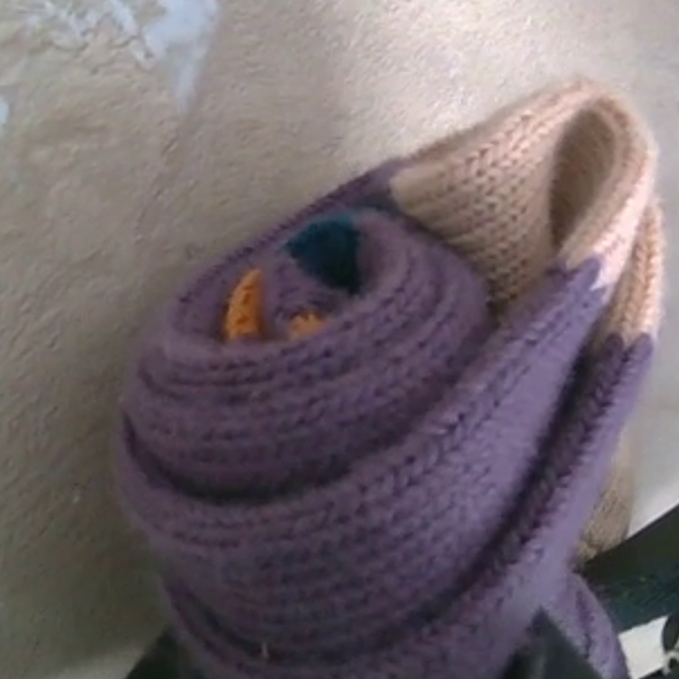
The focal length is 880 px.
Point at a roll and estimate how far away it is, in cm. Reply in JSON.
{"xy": [374, 455], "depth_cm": 6.3}
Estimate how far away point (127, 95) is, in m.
0.089
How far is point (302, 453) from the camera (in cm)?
6.3
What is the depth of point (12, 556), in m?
0.088
